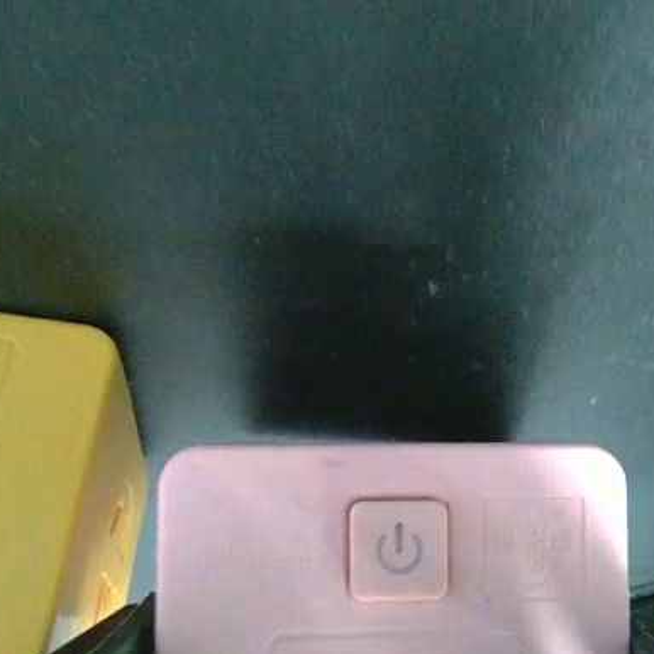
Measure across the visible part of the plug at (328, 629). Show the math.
True size ~ 6.2 cm
Edge pixels: (156, 629), (627, 629)
Apparent size = 627 - 156 = 471 px
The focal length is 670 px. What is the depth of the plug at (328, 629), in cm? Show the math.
Depth = focal length * true size / apparent size = 670 * 6.2 / 471 = 8.8 cm
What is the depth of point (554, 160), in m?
0.076
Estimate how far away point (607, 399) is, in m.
0.130
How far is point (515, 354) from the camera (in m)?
0.116
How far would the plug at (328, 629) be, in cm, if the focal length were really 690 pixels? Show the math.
Depth = focal length * true size / apparent size = 690 * 6.2 / 471 = 9.1 cm
